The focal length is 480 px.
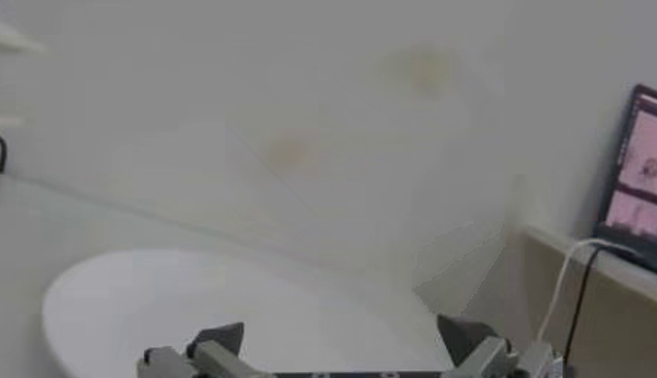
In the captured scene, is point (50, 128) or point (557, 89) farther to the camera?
point (557, 89)

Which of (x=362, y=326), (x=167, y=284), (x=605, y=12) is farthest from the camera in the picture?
(x=605, y=12)

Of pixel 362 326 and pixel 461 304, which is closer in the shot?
pixel 362 326

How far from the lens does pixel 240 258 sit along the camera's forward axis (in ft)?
2.08

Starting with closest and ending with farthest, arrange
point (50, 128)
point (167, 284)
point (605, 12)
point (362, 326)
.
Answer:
point (167, 284) → point (362, 326) → point (50, 128) → point (605, 12)

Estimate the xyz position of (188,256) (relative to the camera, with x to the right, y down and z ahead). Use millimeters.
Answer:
(-150, 72, 505)

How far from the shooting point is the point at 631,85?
76.4 centimetres

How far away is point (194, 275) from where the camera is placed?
49.0cm

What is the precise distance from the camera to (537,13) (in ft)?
2.39

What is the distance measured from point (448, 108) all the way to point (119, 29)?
47.6 cm

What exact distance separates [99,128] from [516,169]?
0.62m

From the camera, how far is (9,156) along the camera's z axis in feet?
2.13

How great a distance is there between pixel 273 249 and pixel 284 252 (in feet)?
0.05

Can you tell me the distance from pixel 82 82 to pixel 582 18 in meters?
0.73

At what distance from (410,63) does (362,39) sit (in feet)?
0.26

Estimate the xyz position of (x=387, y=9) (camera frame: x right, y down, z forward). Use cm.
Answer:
(8.3, -25.3, 69.5)

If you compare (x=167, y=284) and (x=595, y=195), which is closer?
(x=167, y=284)

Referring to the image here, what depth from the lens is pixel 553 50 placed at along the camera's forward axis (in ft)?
2.42

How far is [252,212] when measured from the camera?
0.71 meters

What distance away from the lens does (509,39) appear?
72.6 cm

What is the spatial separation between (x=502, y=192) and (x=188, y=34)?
1.708 feet

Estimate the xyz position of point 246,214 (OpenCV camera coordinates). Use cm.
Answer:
(-12.2, 3.8, 70.5)

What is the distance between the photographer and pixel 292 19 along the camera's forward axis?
2.228 feet
